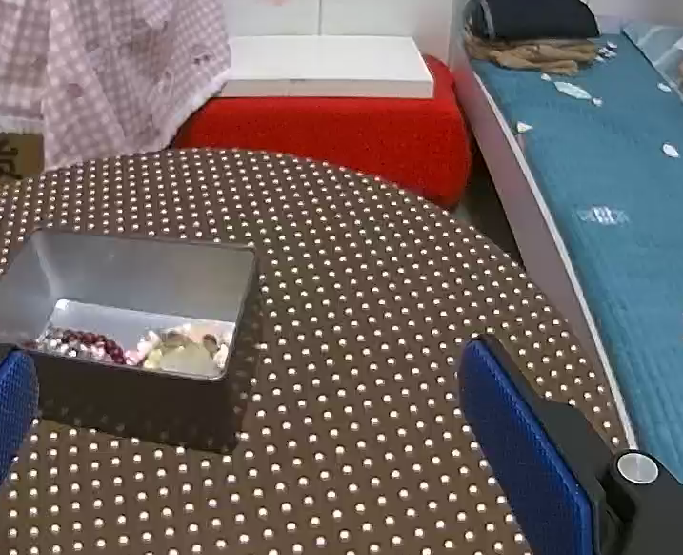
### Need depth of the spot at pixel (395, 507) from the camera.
11.6 inches

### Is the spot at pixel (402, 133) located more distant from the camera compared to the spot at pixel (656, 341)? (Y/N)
Y

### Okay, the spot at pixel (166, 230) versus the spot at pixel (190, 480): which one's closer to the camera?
the spot at pixel (190, 480)

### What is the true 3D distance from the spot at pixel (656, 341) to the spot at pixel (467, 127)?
37.1 inches

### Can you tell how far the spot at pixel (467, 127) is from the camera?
61.0 inches

